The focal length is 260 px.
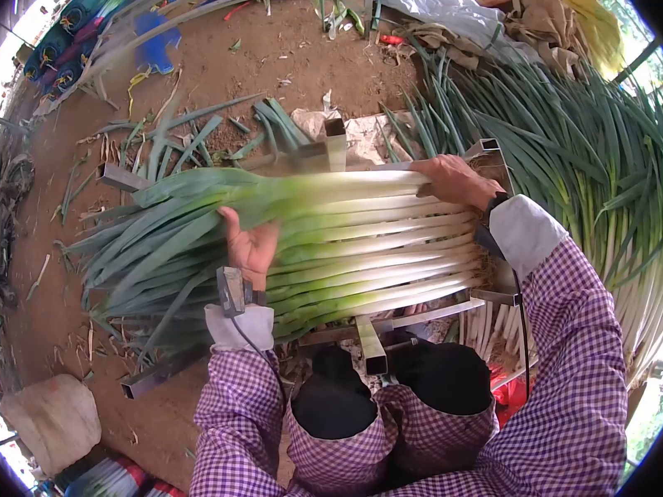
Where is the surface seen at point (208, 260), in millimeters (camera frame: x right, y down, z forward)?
(-237, 24, 455)

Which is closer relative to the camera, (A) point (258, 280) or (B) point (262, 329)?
(B) point (262, 329)

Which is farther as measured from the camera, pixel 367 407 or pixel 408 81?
pixel 408 81

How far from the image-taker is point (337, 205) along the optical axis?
469 millimetres

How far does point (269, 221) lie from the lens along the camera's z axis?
0.441m

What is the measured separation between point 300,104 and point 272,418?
854mm

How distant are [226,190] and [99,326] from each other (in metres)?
1.016

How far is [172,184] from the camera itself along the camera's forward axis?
346mm

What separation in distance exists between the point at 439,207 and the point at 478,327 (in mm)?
432

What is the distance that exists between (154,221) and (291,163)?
47.4cm

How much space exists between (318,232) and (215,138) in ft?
1.889

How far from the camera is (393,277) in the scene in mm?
483

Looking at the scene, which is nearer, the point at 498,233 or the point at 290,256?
the point at 498,233

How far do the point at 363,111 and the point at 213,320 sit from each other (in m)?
0.740

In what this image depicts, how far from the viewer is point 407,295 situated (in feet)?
1.577

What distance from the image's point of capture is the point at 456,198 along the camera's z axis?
360 millimetres

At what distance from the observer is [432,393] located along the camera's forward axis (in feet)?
0.871

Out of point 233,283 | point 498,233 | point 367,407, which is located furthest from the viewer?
point 233,283

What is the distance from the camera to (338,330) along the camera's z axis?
50.4 centimetres

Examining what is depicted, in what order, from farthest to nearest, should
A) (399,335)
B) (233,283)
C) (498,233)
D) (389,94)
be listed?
(389,94), (399,335), (233,283), (498,233)

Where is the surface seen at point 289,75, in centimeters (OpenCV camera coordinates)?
(-14.6, -63.1, 76.7)

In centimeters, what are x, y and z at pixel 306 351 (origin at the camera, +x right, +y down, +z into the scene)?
(-7.0, 29.3, 68.2)

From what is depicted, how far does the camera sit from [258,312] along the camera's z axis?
359 millimetres
